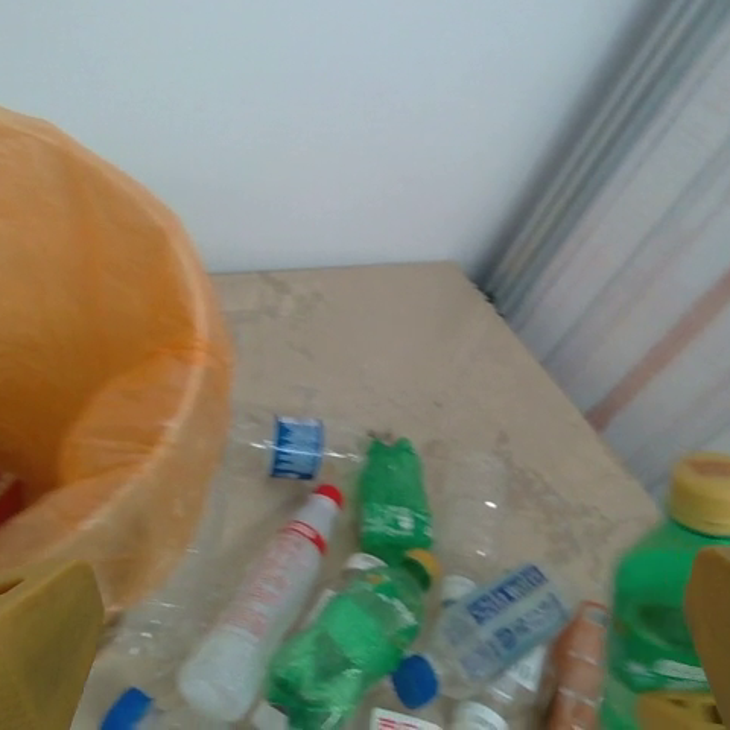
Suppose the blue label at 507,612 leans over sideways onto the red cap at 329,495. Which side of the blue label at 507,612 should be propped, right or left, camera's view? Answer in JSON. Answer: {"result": "left"}
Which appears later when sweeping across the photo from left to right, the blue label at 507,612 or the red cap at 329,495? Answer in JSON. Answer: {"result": "the blue label"}
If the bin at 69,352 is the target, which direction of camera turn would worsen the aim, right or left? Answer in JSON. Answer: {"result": "right"}
